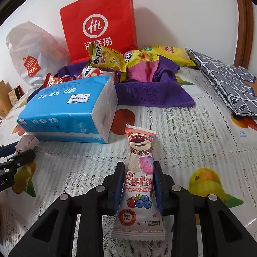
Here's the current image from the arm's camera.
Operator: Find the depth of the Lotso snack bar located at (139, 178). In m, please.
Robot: 0.09 m
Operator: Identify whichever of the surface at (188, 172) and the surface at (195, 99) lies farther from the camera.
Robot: the surface at (195, 99)
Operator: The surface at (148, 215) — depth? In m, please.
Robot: 0.07 m
